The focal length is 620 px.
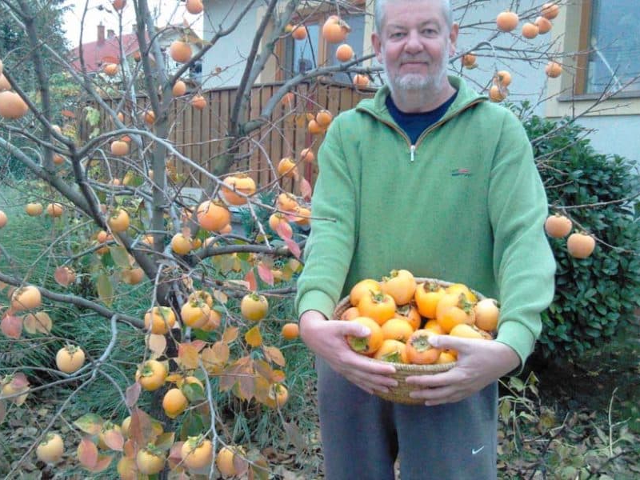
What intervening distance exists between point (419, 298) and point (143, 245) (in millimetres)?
969

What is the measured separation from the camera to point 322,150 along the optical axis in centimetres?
167

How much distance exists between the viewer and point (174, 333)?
223 cm

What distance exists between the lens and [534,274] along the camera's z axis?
1.32 metres

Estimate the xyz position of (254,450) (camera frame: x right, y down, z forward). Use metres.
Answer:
(-0.24, 0.79, 2.31)

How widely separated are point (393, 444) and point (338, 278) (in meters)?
0.47

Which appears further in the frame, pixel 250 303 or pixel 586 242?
pixel 586 242

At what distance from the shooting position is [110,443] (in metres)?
1.53

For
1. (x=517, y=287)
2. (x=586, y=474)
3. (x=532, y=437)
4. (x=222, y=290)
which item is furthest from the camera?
(x=532, y=437)

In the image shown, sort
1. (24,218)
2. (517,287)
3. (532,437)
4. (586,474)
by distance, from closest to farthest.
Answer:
(517,287), (586,474), (532,437), (24,218)

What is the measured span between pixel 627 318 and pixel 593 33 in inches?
106

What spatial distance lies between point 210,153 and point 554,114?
3.00 meters

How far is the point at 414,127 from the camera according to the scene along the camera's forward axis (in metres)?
1.59

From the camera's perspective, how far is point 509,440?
312 centimetres

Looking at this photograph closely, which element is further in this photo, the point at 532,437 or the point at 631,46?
the point at 631,46

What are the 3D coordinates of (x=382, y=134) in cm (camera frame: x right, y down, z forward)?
(16, -27, 161)

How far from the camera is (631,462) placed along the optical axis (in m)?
3.16

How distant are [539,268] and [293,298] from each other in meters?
2.29

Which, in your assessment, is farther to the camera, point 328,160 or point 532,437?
point 532,437

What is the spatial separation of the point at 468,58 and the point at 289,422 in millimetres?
2085

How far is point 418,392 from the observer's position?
1.26 metres

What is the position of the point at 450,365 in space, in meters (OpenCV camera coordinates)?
(0.26, 0.25, 1.25)

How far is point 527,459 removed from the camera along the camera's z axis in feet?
10.6
